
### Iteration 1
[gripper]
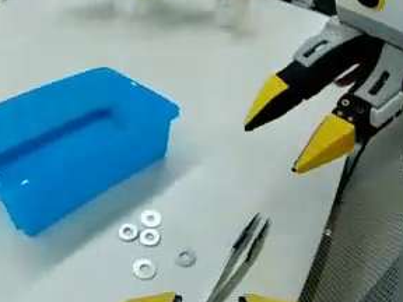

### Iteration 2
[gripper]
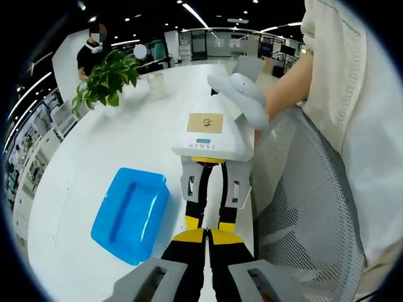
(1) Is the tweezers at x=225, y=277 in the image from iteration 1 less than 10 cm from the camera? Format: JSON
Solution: {"answer": false}
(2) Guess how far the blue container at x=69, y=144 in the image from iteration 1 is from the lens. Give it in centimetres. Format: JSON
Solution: {"answer_cm": 27.5}
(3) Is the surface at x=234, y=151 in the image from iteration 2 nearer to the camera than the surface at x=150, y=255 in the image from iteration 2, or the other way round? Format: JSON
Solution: {"answer": "surface at x=234, y=151 in the image from iteration 2"}
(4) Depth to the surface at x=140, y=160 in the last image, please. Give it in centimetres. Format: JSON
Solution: {"answer_cm": 32.9}
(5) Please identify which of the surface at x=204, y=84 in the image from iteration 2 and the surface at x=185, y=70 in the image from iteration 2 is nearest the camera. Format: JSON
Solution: {"answer": "surface at x=204, y=84 in the image from iteration 2"}
